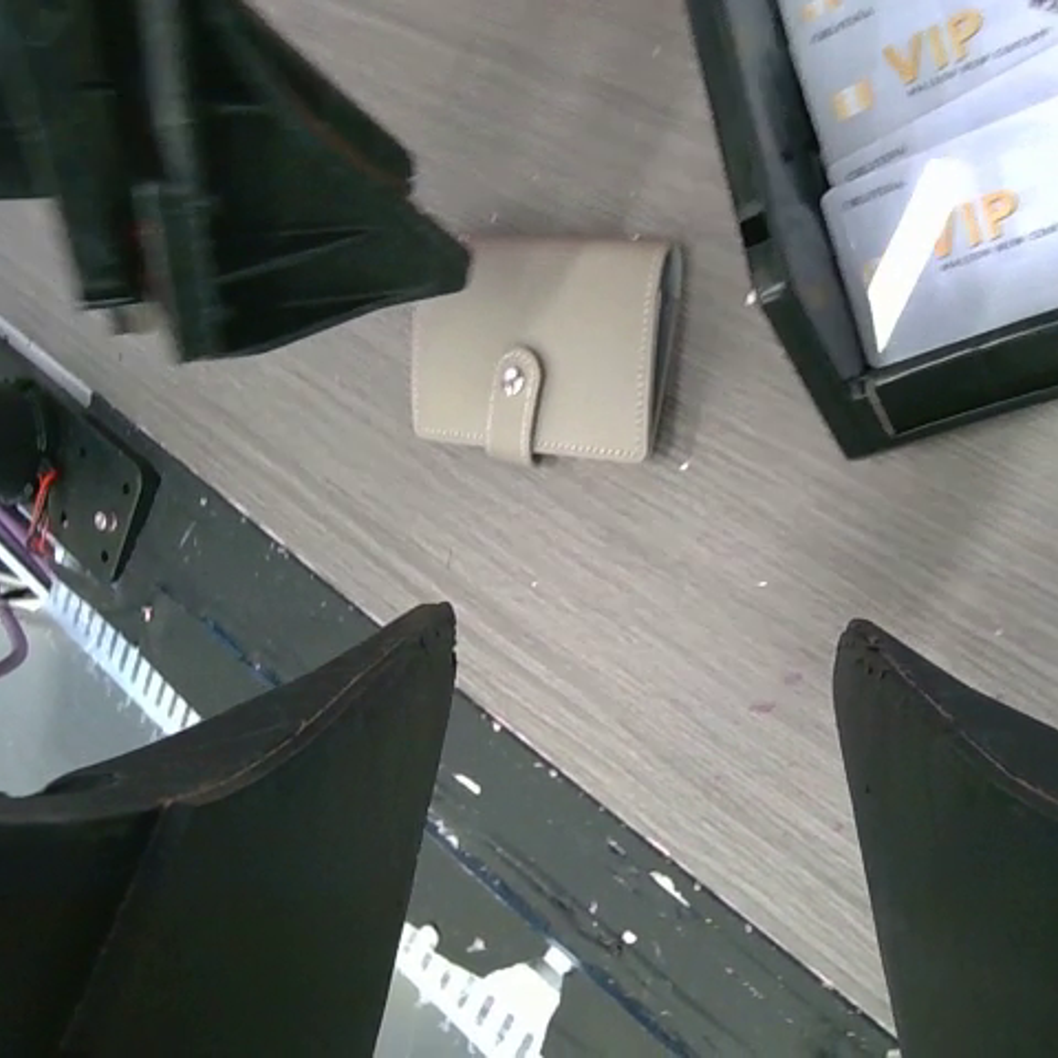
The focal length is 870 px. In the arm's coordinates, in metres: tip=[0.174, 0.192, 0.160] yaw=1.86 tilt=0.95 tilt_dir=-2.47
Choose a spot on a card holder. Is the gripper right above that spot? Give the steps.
Card holder: at (543, 362)
Where the gripper would land: (854, 577)
Offset right in the picture ≈ -0.113 m
Offset up in the picture ≈ 0.075 m
Picture right, in the arm's axes = (cos(yaw), sin(yaw)) = (cos(1.86), sin(1.86)) = (-0.285, 0.958)
Picture up, in the arm's axes = (-sin(yaw), cos(yaw)) = (-0.958, -0.285)
Move = offset right × picture right + offset up × picture up = -0.113 × (-0.285, 0.958) + 0.075 × (-0.958, -0.285) = (-0.040, -0.130) m
Goal = tip + move = (0.174, 0.192) + (-0.040, -0.130) = (0.134, 0.062) m
Length of the move = √((-0.040)² + (-0.130)²) = 0.136 m
Lined up (within 0.02 m)? 0.136 ≥ 0.02, so no
